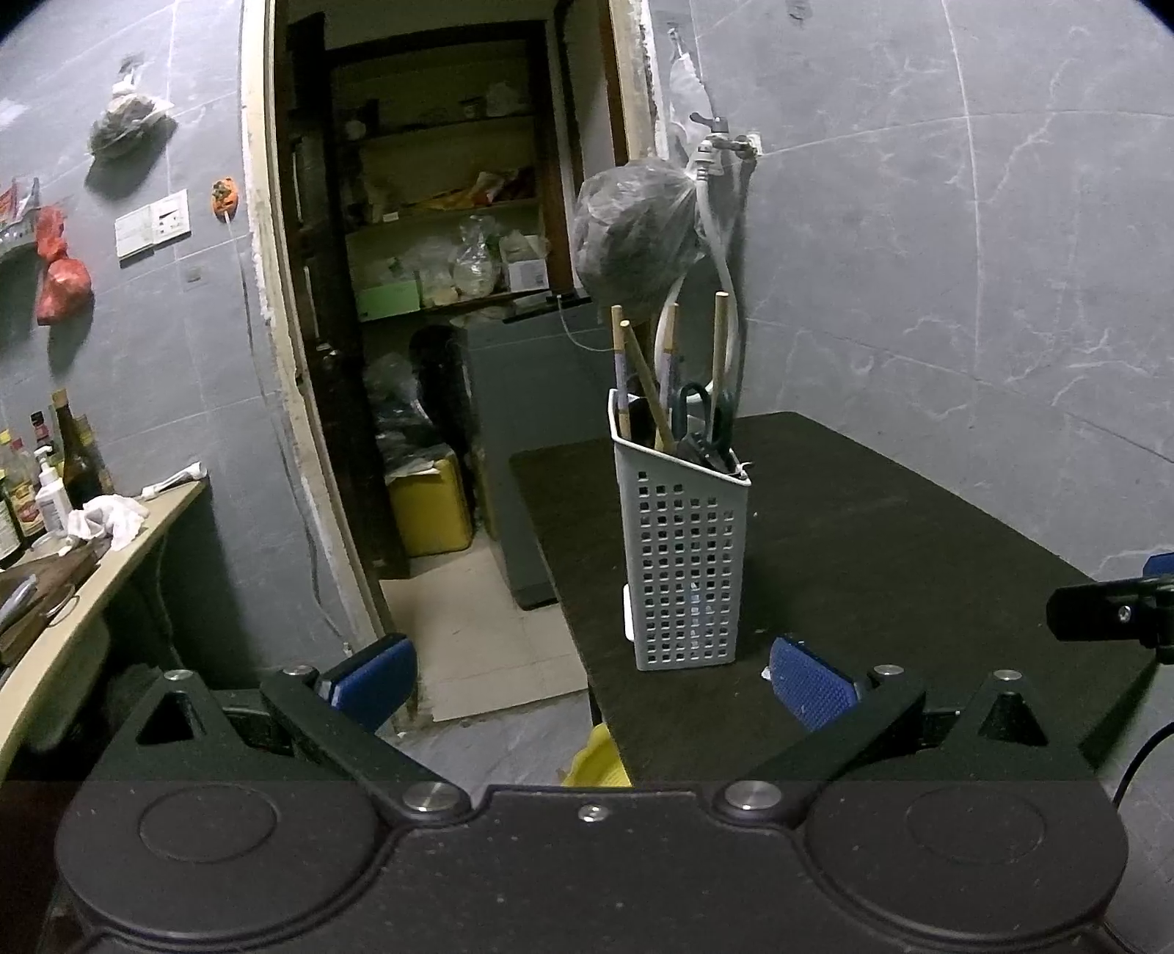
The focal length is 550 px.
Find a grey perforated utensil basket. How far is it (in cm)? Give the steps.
Location: (682, 511)
Endpoints: (624, 531), (746, 518)
Size in the image = sqrt((746 - 624)^2 + (531 - 518)^2) = 123 px
Real size ≈ 7.7 cm
Depth = focal length * real size / size in the image = 550 * 7.7 / 123 = 34.4 cm
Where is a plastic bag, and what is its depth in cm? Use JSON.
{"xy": [633, 236], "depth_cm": 79.9}
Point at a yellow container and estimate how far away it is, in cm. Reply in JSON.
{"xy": [430, 508], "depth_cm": 196.2}
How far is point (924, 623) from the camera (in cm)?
38.9
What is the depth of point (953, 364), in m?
0.539
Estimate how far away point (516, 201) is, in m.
1.978
